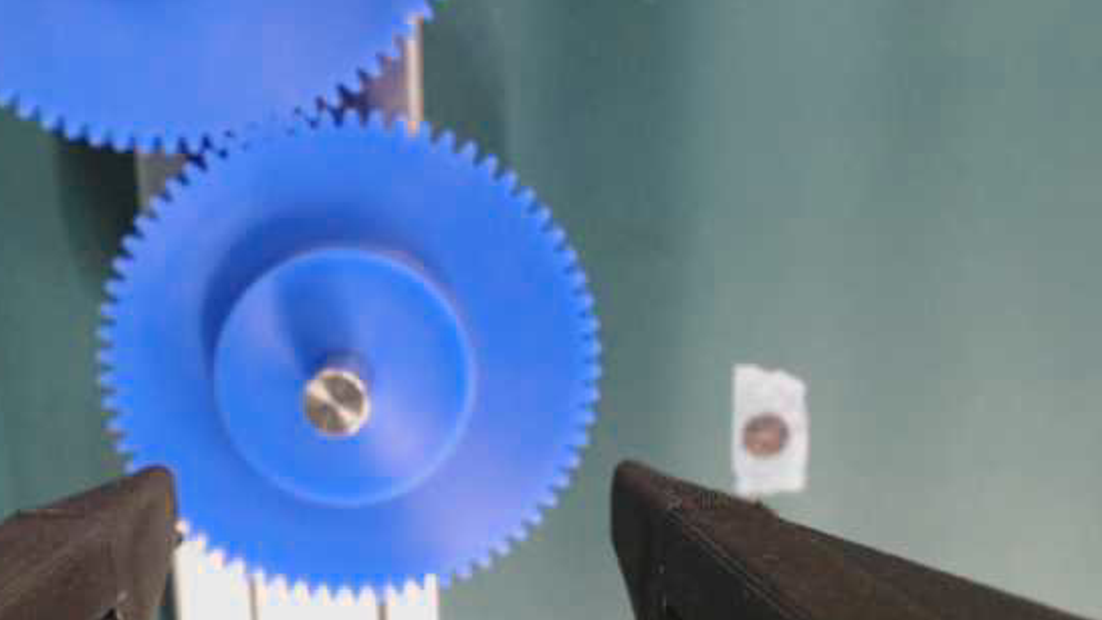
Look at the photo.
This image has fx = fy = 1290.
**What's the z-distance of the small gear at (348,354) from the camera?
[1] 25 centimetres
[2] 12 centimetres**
1

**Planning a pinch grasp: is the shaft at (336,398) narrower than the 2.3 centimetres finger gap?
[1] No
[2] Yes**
2

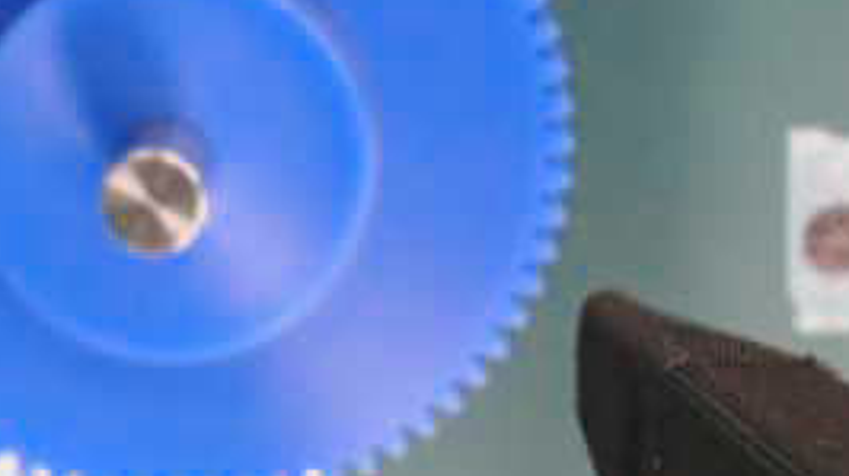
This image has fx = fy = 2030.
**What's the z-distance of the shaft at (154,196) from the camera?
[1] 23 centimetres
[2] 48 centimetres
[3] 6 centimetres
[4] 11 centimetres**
1

